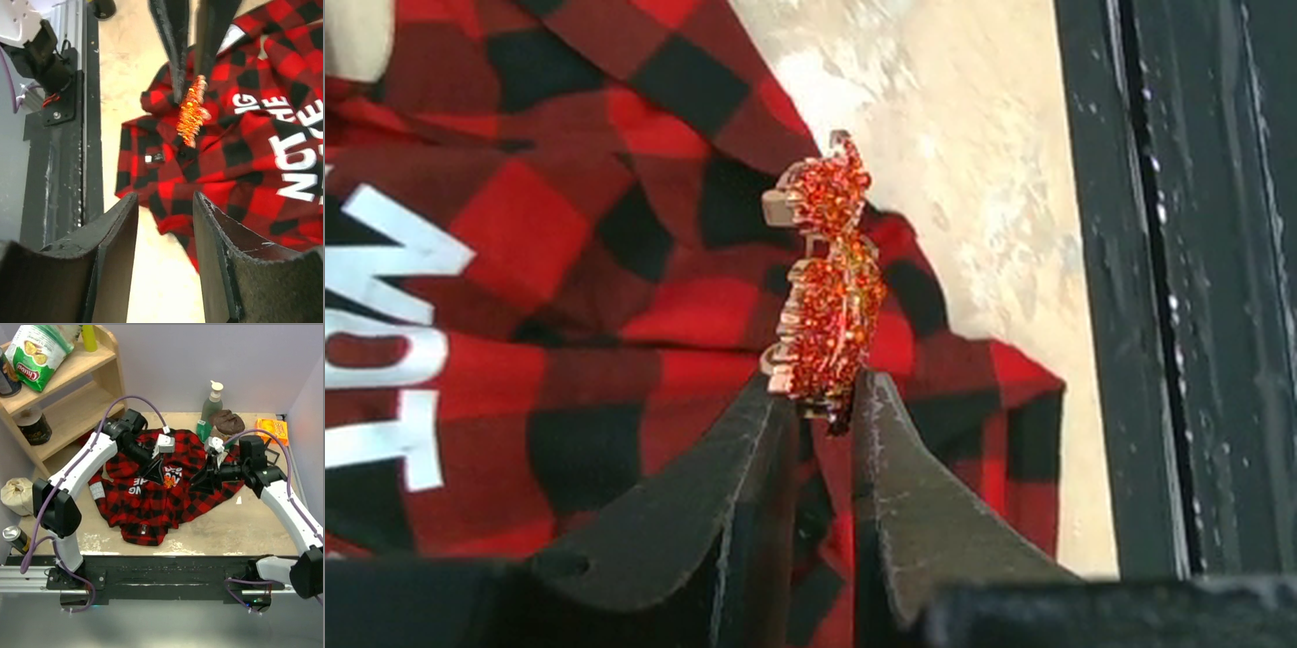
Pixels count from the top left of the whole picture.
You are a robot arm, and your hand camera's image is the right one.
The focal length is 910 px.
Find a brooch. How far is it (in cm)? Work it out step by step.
Location: (824, 284)
Edges: (822, 416), (826, 153)
Apparent span = √((826 − 822)² + (416 − 153)²) = 263 px
True span ≈ 3.9 cm
Depth = focal length × true span ÷ apparent span = 910 × 3.9 ÷ 263 = 13.5 cm
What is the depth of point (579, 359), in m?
0.273
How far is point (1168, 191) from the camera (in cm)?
42.6
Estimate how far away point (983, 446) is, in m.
0.373
